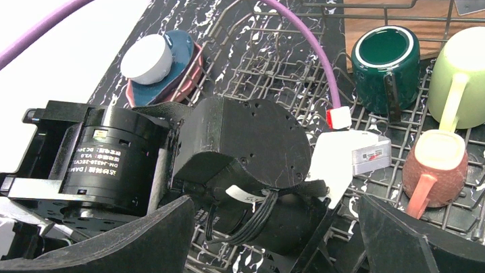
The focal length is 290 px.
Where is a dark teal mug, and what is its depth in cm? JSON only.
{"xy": [386, 48], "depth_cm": 36.8}
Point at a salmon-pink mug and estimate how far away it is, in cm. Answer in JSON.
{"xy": [434, 171], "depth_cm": 28.5}
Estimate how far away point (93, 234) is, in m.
0.19
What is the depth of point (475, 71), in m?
0.30
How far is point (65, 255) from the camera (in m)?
0.07
